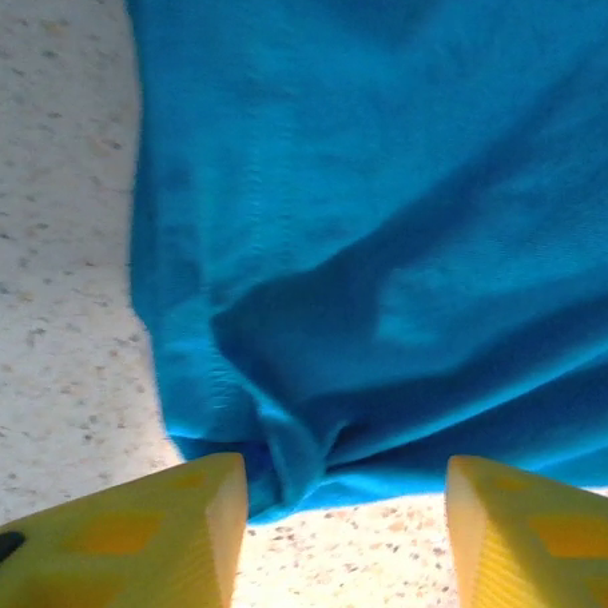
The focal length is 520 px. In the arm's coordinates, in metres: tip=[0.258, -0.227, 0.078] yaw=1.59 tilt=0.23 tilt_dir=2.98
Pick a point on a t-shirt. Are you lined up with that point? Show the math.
T-shirt: pixel (444, 213)
Going straight down, the gripper lands at: (338, 392)
Offset right in the image ≈ 0.025 m
Offset up in the image ≈ 0.045 m
Image right, in the arm's axes = (cos(yaw), sin(yaw)) = (cos(1.59), sin(1.59)) = (-0.019, 1.000)
Image up, in the arm's axes = (-sin(yaw), cos(yaw)) = (-1.000, -0.019)
Move = offset right · image right + offset up · image up = 0.025 · (-0.019, 1.000) + 0.045 · (-1.000, -0.019) = (-0.045, 0.024) m
Goal = tip + move = (0.258, -0.227) + (-0.045, 0.024) = (0.213, -0.203) m
Distance to move = √((-0.045)² + 0.024²) = 0.051 m
Lined up (within 0.02 m)? 0.051 ≥ 0.02, so no
